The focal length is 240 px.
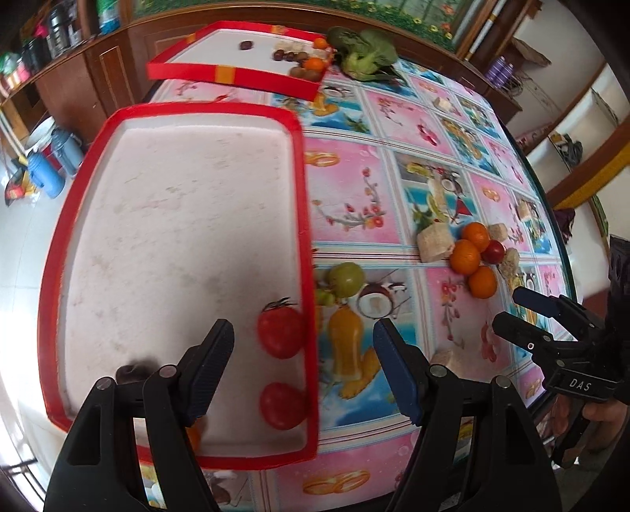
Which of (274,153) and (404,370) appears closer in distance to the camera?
(404,370)

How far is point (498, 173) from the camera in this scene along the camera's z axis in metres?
0.32

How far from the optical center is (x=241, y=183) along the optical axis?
200 millimetres

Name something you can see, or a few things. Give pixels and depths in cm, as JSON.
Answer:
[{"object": "tray", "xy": [303, 189], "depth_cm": 18.4}, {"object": "dark fruit", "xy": [132, 372], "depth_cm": 10.9}, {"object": "orange", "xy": [193, 435], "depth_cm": 11.2}]

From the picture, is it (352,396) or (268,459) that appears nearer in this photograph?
(268,459)

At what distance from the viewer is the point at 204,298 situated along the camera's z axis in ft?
0.52

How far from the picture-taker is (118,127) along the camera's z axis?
0.17 metres

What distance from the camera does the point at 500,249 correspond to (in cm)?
21.2

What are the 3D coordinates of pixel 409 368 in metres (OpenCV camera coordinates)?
(0.038, 0.040, 0.075)

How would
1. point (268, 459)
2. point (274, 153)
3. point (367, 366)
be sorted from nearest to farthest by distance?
point (268, 459) < point (367, 366) < point (274, 153)

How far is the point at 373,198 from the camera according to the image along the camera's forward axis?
22.9cm

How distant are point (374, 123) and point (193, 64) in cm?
25.9

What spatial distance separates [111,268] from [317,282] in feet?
0.54

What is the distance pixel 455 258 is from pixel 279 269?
0.551ft

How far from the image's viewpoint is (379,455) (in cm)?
14.0

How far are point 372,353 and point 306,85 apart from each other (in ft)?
1.01

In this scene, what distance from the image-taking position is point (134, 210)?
0.547 ft

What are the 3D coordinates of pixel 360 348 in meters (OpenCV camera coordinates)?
(0.044, 0.070, 0.174)
